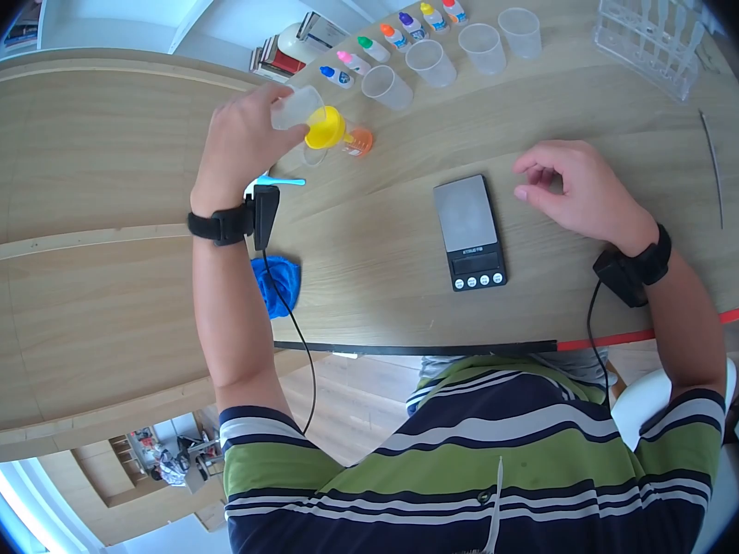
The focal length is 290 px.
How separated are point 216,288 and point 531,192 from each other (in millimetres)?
334

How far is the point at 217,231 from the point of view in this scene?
0.778 ft

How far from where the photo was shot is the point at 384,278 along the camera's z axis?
1.406 ft

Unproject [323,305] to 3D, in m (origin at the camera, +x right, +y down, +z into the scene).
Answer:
(-0.082, 0.052, 0.507)

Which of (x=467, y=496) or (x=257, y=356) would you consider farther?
(x=257, y=356)

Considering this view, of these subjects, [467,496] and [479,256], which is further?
[479,256]

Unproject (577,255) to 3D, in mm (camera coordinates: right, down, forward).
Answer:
(238, -25, 260)

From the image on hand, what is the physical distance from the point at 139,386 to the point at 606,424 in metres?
0.895

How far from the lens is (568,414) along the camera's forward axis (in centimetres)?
21.0

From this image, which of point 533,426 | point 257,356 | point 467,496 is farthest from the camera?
point 257,356

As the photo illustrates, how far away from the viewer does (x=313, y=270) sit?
509 mm

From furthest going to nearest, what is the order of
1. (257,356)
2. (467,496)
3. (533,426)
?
1. (257,356)
2. (533,426)
3. (467,496)

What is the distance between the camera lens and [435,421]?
0.294 metres

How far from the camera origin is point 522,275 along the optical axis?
309mm

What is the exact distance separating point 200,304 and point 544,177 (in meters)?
0.411

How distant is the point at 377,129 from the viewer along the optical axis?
15.77 inches

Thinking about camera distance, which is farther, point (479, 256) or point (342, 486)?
point (479, 256)

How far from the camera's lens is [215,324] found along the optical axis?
0.271 metres

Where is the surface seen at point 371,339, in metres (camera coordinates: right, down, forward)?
(0.003, 0.102, 0.460)

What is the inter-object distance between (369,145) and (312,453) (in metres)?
0.433

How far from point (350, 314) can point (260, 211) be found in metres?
0.253

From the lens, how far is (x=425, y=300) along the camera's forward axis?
15.34 inches

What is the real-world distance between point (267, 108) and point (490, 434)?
1.311 feet
